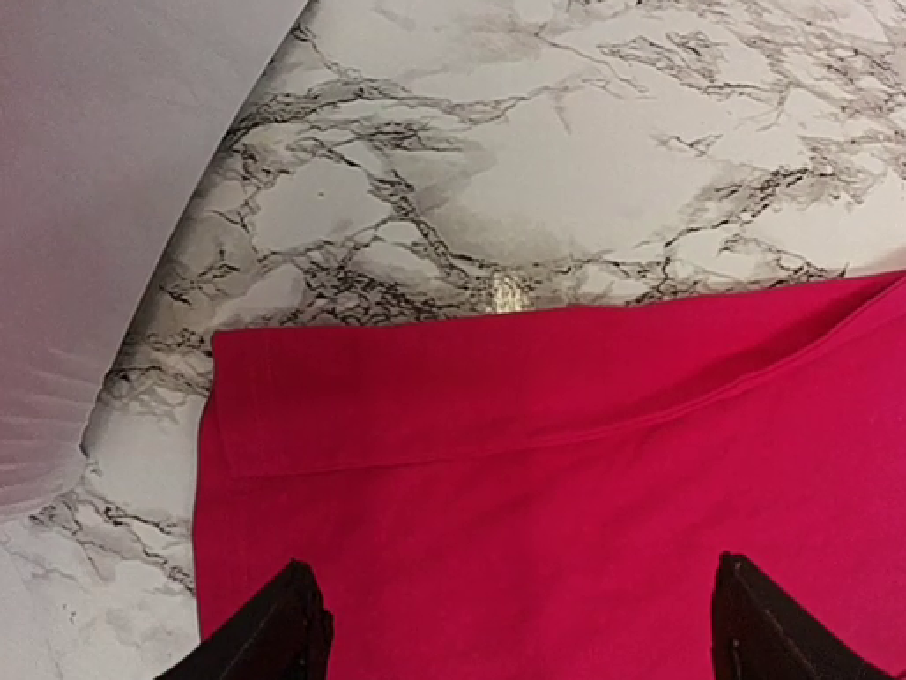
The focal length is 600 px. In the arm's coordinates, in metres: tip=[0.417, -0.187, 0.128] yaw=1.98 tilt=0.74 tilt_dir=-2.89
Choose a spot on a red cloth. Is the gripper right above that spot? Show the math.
Red cloth: pixel (513, 494)
Going straight down, the gripper lands at: (472, 526)
Gap right in the picture ≈ 0.015 m
Gap up in the picture ≈ 0.012 m
Picture right, in the arm's axes = (cos(yaw), sin(yaw)) = (cos(1.98), sin(1.98)) = (-0.398, 0.917)
Picture up, in the arm's axes = (-sin(yaw), cos(yaw)) = (-0.917, -0.398)
Move = gap right × picture right + gap up × picture up = 0.015 × (-0.398, 0.917) + 0.012 × (-0.917, -0.398) = (-0.017, 0.009) m
New position = tip + move = (0.417, -0.187) + (-0.017, 0.009) = (0.400, -0.178) m
Distance to move = √((-0.017)² + 0.009²) = 0.019 m
Lined up (within 0.02 m)? 0.019 < 0.02, so yes
